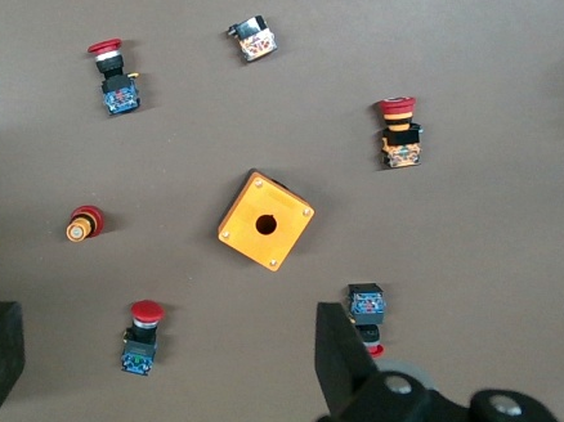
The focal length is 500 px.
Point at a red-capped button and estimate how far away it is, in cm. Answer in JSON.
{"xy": [148, 311], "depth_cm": 56.9}
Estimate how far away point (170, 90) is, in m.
0.561
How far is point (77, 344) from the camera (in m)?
0.599
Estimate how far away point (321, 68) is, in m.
0.556
